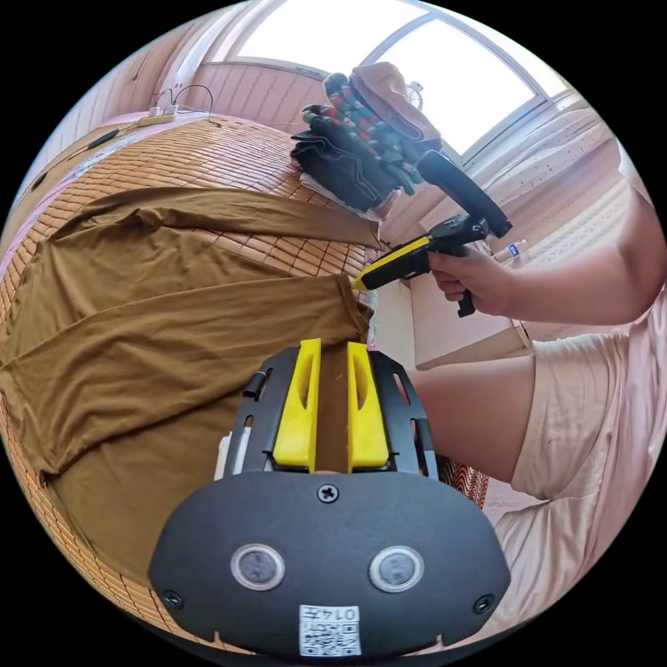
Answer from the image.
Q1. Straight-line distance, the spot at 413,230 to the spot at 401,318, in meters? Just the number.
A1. 0.956

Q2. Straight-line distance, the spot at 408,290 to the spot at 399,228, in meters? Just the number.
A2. 0.640

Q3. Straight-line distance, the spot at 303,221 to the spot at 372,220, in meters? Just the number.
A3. 0.272

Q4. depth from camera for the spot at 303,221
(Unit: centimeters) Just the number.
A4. 40.5

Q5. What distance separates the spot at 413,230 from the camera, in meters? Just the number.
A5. 1.720

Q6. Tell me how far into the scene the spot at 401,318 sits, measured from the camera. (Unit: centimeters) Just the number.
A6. 162.0

